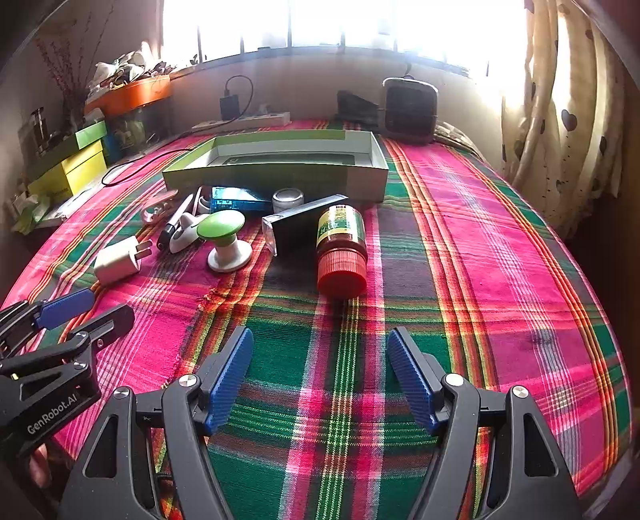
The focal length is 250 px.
How do the spot at x=129, y=191 and the spot at x=461, y=295 compare, which is closer to the camera? Answer in JSON.
Answer:
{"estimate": "spot at x=461, y=295"}
Is the spot at x=311, y=380 nearer to the point the photo was taken from than the spot at x=319, y=153? Answer in JSON.
Answer:
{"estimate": true}
How far apart are the spot at x=461, y=295 and the spot at x=311, y=380 in real space, point to point in centimetres? Answer in JSON.
Answer:
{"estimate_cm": 11.2}
Range to the spot at x=251, y=309 in centimetres? Answer in JSON.
Answer:
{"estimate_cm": 13.9}
Tell which is farther away: the spot at x=324, y=295 or the spot at x=496, y=197. Answer in JSON.
Answer:
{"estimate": "spot at x=496, y=197"}
